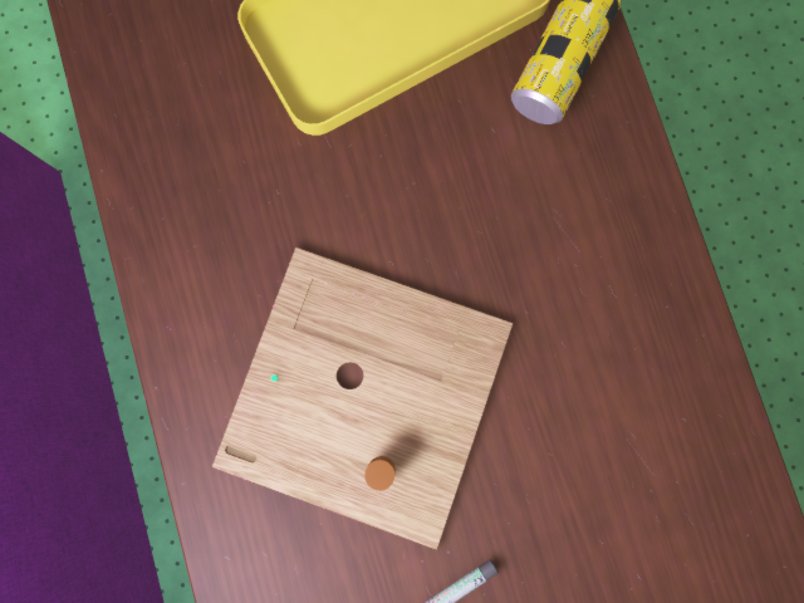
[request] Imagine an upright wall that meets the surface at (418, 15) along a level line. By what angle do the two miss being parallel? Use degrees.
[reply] 90
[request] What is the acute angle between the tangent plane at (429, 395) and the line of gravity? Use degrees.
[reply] 90
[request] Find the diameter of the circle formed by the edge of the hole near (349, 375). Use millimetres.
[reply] 25
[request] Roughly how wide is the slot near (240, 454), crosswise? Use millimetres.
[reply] 8
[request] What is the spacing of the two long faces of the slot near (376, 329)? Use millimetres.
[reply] 49
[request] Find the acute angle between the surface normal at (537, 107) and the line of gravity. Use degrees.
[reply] 89
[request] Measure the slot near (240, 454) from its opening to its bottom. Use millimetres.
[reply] 6
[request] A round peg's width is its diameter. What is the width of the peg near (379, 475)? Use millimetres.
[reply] 25
